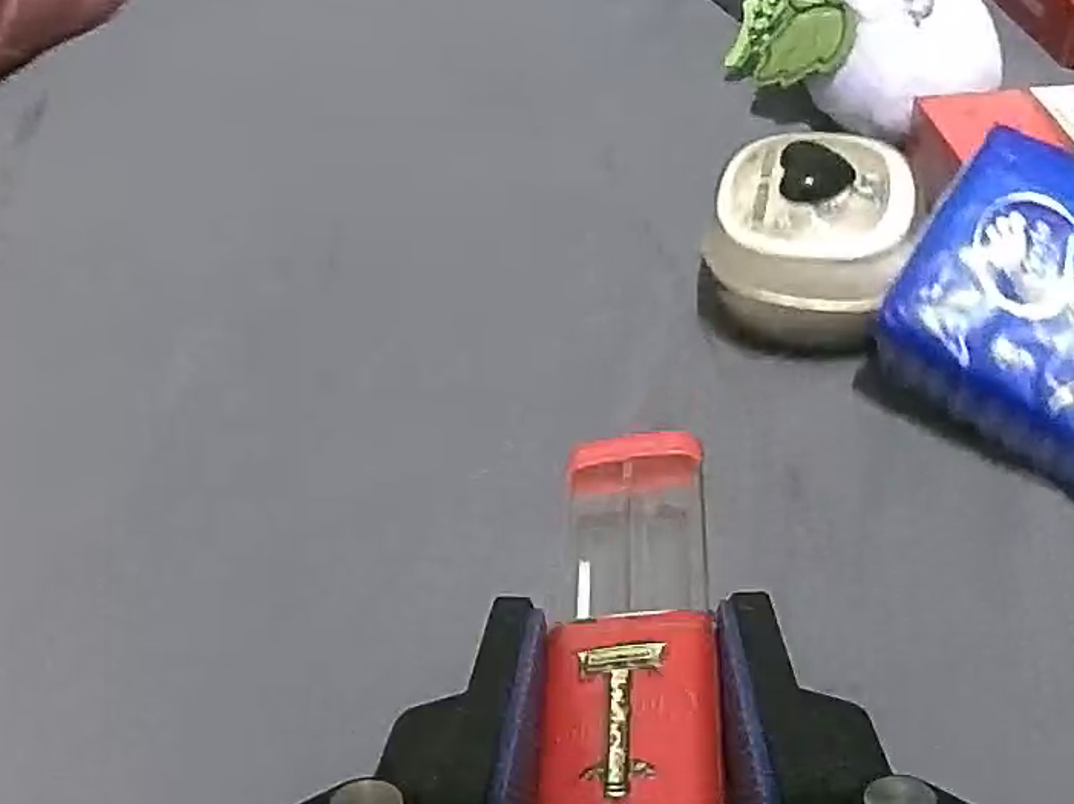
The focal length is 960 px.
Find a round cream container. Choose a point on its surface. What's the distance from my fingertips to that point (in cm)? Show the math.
Where the fingertips would meet: pixel (623, 645), depth ≈ 13.1 cm
Round cream container: pixel (809, 241), depth ≈ 18.2 cm
Ahead = object depth − fingertip depth = 18.2 − 13.1 = 5.1 cm
Right of the fingertips ≈ 3.6 cm
Down from the fingertips ≈ -6.5 cm
Straight-line distance = √(ahead² + right² + down²) = √(5.1² + 3.6² + (-6.5)²) = 9.0 cm
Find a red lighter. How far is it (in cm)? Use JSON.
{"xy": [628, 723], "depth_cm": 10.5}
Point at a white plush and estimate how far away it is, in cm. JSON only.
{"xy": [901, 42], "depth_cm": 22.8}
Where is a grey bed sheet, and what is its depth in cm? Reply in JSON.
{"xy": [158, 333], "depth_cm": 20.1}
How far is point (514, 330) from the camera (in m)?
0.202
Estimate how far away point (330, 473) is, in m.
0.176
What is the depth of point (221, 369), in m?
0.193
